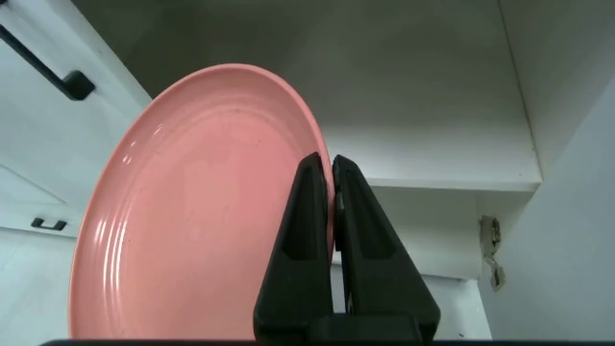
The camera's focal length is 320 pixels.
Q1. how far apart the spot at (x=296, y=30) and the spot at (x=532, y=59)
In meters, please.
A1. 0.356 meters

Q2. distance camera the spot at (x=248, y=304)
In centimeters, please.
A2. 13.3 centimeters

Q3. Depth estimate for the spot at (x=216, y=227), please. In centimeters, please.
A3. 15.4 centimeters

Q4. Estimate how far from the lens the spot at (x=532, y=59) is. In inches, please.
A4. 12.0 inches

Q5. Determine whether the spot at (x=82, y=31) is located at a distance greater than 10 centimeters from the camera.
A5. yes

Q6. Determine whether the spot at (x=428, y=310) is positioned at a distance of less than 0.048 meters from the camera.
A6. no

